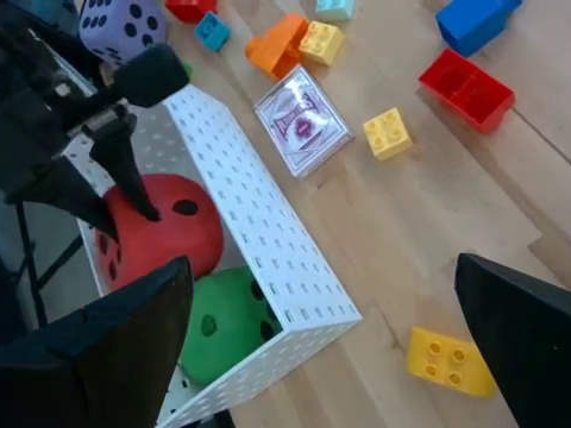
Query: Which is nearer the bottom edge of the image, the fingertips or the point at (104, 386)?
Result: The point at (104, 386).
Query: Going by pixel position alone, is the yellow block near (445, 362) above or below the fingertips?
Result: Below.
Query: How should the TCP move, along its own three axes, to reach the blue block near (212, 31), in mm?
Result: Left: 111mm, up: 95mm, forward: 403mm.
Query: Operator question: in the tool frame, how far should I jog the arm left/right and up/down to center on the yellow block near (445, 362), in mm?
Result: Right: 94mm, down: 139mm.
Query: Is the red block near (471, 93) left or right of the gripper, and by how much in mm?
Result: Right: 116mm.
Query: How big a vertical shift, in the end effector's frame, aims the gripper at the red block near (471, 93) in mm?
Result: Up: 38mm.
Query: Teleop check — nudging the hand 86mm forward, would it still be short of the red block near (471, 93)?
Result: Yes.
